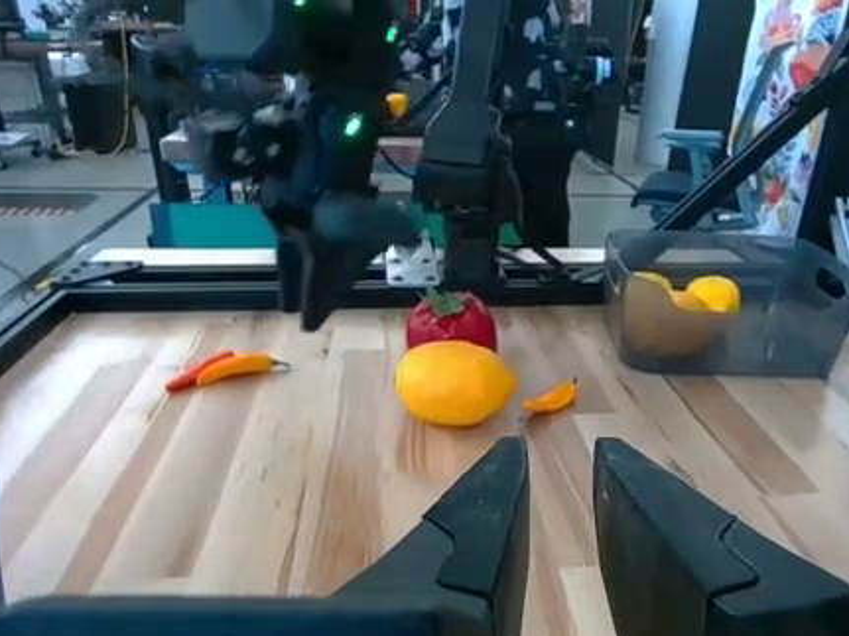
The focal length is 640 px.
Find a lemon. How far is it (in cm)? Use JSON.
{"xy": [454, 381], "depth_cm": 41.0}
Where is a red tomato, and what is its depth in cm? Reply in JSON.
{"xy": [450, 316], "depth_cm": 45.8}
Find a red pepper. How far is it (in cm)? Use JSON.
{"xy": [182, 382], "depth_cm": 46.1}
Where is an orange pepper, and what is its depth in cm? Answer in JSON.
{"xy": [558, 396], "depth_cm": 46.0}
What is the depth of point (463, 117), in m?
0.551
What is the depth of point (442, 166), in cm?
55.7
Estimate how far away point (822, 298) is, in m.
0.562
